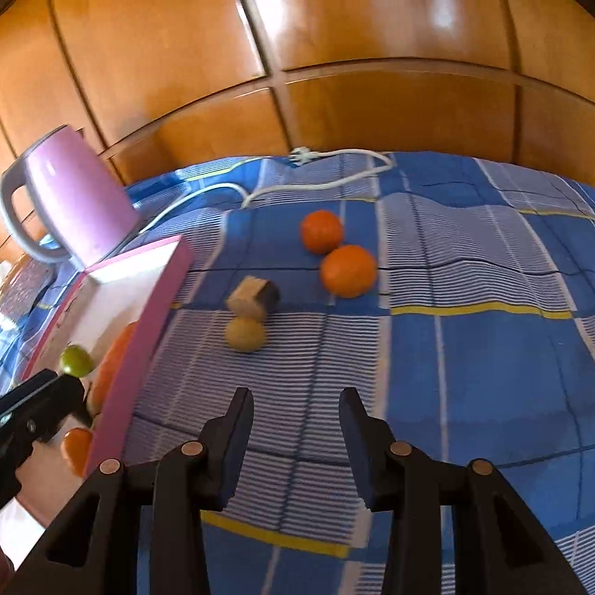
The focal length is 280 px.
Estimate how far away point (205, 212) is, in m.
0.317
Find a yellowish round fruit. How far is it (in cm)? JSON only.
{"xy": [246, 334], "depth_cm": 18.6}
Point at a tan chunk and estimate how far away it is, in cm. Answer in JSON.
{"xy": [251, 295], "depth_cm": 19.3}
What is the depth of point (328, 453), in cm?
13.7
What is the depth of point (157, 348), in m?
0.216
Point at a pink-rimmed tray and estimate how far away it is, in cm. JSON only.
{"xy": [151, 321], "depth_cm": 21.0}
